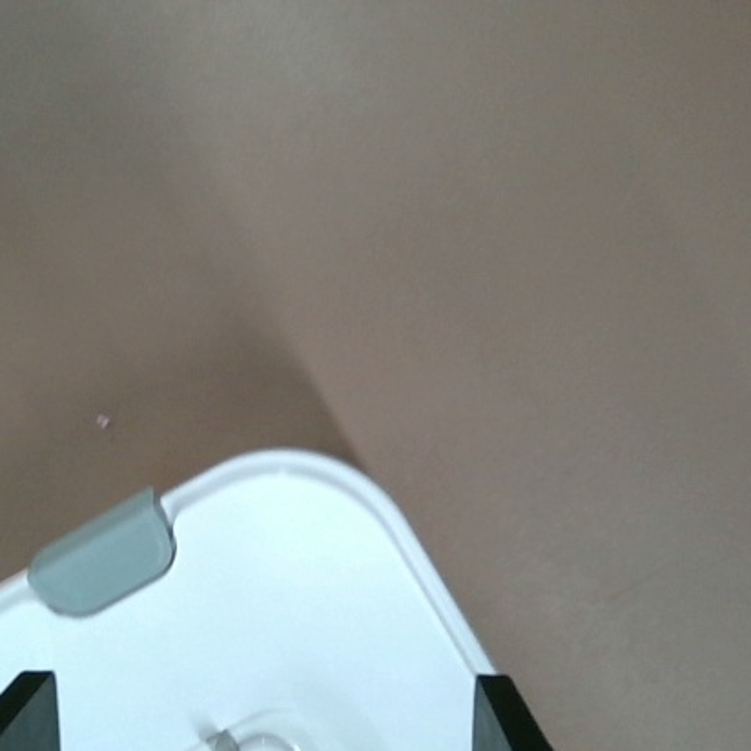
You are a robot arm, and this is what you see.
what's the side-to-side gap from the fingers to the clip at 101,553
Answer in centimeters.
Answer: 7.7 cm to the left.
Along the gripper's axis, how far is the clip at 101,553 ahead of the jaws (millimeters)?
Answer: 131 mm.
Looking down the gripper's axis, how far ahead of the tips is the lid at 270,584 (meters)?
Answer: 0.134 m.
